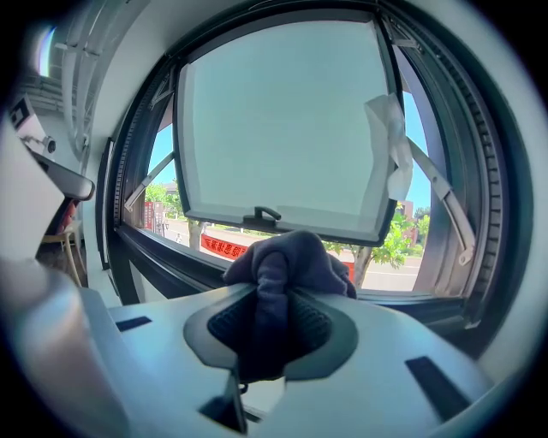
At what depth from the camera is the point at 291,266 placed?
98mm

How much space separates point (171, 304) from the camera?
0.169 ft

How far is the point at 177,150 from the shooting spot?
1.461 ft

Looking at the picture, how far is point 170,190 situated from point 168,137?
3.944 m

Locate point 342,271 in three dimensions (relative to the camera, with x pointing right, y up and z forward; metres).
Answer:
(0.057, -0.045, 0.098)

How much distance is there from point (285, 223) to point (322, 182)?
17.2 centimetres

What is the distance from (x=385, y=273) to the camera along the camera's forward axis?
8.979 feet

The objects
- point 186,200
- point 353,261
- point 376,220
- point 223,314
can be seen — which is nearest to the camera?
point 223,314

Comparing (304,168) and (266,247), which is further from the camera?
(304,168)

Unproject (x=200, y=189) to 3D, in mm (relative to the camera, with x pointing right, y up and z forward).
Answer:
(-327, 130, 511)

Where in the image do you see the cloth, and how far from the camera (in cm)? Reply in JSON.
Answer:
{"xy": [282, 274], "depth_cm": 9.6}

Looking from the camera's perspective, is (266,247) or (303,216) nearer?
(266,247)

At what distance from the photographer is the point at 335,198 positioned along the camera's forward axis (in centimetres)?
35.3

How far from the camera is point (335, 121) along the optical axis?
11.14 inches

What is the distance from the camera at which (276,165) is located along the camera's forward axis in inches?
14.87

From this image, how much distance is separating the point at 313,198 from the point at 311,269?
1.006 feet

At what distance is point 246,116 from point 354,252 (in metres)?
3.977

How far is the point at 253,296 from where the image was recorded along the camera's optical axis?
0.089m
